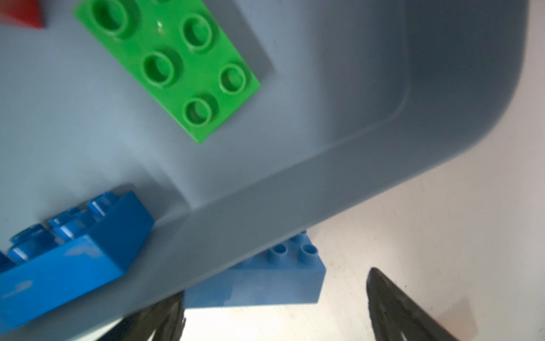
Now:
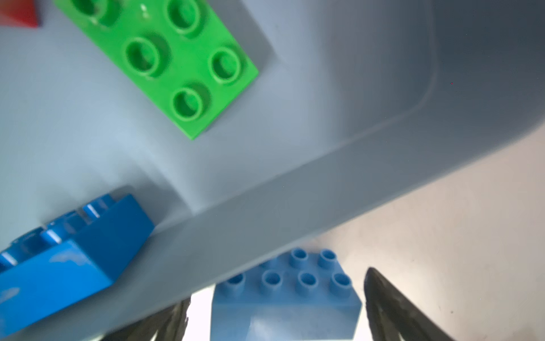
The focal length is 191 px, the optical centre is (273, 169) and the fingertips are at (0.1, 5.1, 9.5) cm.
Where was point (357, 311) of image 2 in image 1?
[321, 277]
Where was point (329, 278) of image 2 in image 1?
[299, 248]
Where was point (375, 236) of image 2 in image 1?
[344, 217]
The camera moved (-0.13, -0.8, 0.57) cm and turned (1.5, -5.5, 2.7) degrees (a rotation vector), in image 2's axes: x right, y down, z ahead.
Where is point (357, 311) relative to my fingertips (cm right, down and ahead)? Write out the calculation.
Match in image 1: (321, 277)
Lens distortion: small
Corrected for the turn = (321, 277) rotated by (-1.5, 5.5, -2.7) degrees = (347, 284)
Parallax in y = 284 - 311 = -27 px
Pixels from centre = 284 - 169 = 115 px
Depth = (focal length · move down - pixels from centre · move ahead) / parallax = (191 · (-0.8) - 115 · 0.57) / (-27) = (-152.8 - 65.55) / (-27) = -218.35 / (-27) = 8.1 cm
Right of the camera ≈ 3.6 cm
Down from the camera ≈ 5.6 cm
Offset = (right, down, depth) - fingertips = (3.6, 5.6, 8.1) - (0.1, 5.1, 9.5) = (3.5, 0.5, -1.4) cm
Between the fingers? maybe
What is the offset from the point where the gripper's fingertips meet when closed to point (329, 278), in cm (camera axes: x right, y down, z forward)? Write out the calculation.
Match in image 1: (299, 248)
Lens distortion: small
Corrected for the turn = (299, 248) rotated by (-1.5, 5.5, -2.7) degrees = (322, 254)
Parallax in y = 254 - 278 = -24 px
Pixels from centre = 254 - 169 = 85 px
Depth = (focal length · move down - pixels from centre · move ahead) / parallax = (191 · (-0.8) - 85 · 0.57) / (-24) = (-152.8 - 48.45) / (-24) = -201.25 / (-24) = 8.4 cm
Right of the camera ≈ 2.5 cm
Down from the camera ≈ 4.5 cm
Offset = (right, down, depth) - fingertips = (2.5, 4.5, 8.4) - (0.1, 5.1, 9.5) = (2.4, -0.6, -1.1) cm
Between the fingers? maybe
